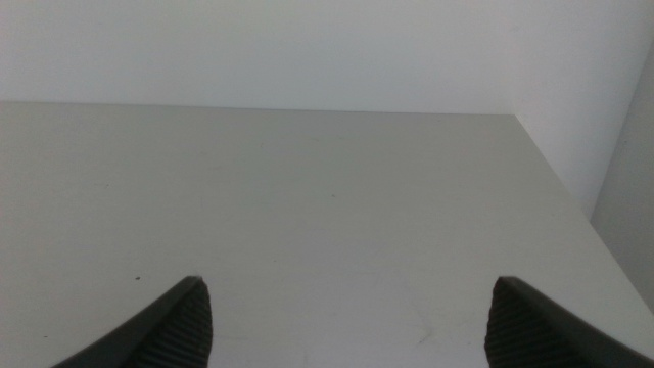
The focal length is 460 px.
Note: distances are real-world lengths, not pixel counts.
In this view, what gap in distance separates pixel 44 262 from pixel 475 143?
17.72 inches

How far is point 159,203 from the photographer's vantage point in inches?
16.98

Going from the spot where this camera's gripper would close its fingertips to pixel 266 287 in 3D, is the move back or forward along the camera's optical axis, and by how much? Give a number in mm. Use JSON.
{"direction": "forward", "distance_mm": 212}

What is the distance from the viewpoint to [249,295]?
0.325 m

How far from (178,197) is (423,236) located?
23.0 cm

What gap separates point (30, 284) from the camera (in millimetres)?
334

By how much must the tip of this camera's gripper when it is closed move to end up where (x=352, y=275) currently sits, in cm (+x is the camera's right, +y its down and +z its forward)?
(1.6, 3.4, 22.5)

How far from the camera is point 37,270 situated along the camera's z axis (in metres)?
0.348

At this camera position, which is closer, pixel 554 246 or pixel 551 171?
pixel 554 246

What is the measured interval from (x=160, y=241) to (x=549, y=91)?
52.9 cm

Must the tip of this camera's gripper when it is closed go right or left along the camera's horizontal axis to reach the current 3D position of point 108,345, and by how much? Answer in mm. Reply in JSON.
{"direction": "left", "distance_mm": 45}

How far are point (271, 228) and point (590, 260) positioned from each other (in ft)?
0.840

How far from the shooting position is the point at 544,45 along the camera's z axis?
59.0cm

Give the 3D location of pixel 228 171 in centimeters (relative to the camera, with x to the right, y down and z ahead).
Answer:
(-9.8, -1.6, 48.6)

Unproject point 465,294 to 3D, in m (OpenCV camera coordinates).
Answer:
(0.102, 0.076, 0.327)

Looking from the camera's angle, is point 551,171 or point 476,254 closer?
point 476,254

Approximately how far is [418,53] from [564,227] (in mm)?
299

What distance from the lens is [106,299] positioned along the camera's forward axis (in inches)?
12.64

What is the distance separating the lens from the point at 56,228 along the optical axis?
0.397 metres

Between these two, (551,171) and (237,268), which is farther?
(551,171)

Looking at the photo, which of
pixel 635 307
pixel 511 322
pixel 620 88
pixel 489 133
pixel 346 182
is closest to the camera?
pixel 511 322

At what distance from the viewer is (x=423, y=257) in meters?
0.362

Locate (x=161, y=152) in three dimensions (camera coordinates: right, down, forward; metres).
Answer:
(-0.182, -0.038, 0.529)

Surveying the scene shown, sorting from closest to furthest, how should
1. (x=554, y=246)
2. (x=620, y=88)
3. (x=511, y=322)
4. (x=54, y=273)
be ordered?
(x=511, y=322), (x=54, y=273), (x=554, y=246), (x=620, y=88)

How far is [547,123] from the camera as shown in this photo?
0.645 m

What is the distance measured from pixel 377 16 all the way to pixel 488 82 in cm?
17.4

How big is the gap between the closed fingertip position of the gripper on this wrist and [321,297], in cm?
20.9
